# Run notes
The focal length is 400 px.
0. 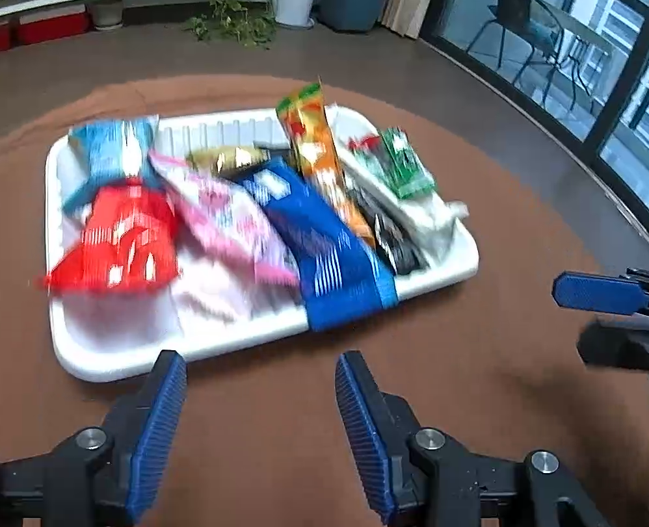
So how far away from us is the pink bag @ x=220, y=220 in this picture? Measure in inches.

9.9

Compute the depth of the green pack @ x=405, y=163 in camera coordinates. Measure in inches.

13.4

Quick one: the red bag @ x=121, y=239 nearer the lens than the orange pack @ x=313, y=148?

yep

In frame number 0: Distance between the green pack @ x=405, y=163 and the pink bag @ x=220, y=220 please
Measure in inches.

6.9

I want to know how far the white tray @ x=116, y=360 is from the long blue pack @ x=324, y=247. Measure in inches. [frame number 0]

5.5

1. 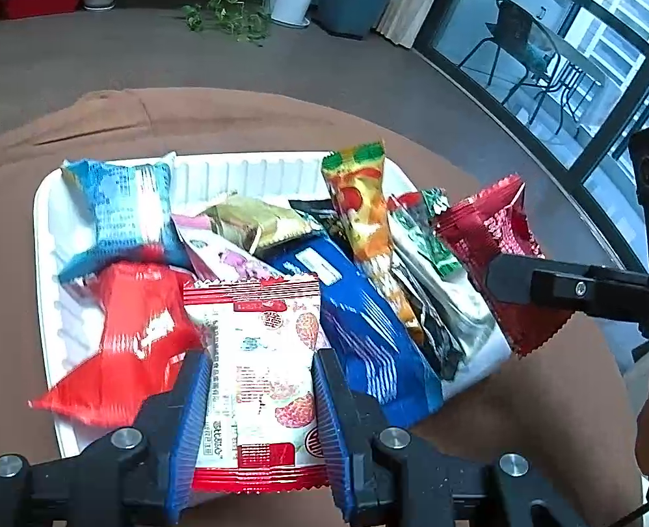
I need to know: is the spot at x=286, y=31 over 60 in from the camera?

yep

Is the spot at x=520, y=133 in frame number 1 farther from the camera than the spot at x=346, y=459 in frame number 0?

yep

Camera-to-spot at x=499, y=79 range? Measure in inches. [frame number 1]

123.4

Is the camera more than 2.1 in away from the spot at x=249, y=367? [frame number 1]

yep

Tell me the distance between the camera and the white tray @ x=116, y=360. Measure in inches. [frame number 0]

7.0

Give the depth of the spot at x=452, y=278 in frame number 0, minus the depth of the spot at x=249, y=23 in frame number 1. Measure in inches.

-75.1

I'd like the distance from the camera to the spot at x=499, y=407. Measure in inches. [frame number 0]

11.0

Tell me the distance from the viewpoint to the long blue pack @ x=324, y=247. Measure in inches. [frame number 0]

10.0

